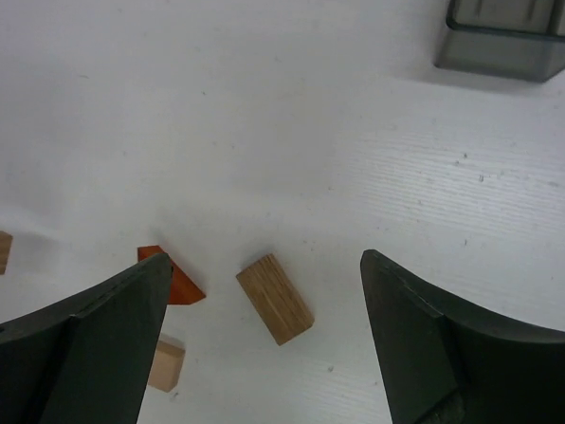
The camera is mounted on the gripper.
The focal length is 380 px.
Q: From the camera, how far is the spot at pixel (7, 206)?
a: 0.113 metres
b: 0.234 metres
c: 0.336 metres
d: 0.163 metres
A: c
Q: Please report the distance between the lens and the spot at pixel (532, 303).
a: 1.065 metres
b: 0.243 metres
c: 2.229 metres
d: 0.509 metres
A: b
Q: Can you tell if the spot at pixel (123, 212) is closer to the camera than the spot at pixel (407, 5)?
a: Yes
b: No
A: b
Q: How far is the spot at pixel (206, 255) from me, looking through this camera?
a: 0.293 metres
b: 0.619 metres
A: a
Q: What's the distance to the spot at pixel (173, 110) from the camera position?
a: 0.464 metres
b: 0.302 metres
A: b
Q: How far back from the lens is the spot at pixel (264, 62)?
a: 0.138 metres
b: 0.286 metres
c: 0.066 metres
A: b
